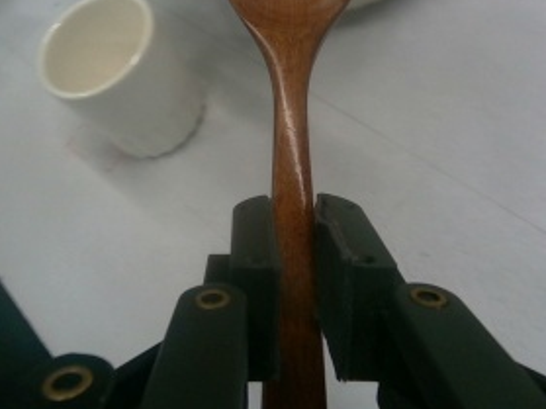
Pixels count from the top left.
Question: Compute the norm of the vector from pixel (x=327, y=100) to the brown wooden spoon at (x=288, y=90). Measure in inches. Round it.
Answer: 5 inches

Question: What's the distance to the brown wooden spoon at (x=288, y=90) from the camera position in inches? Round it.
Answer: 4 inches

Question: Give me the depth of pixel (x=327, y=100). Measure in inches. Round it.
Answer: 9 inches

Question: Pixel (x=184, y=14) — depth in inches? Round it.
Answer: 11 inches

